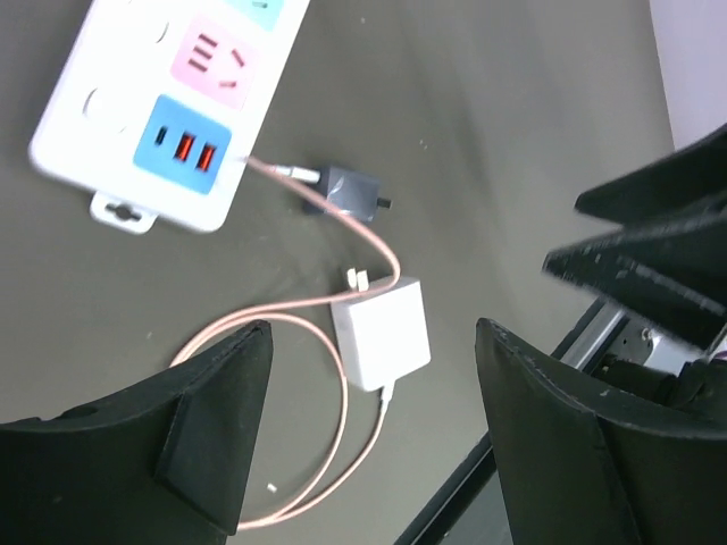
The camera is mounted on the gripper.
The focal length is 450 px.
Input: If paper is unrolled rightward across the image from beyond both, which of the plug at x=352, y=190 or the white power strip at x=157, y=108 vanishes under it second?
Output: the plug
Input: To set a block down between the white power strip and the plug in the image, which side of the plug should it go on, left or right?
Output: left
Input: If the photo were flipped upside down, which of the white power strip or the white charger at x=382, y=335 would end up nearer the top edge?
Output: the white charger
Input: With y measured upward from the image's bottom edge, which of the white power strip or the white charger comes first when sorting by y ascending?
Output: the white charger
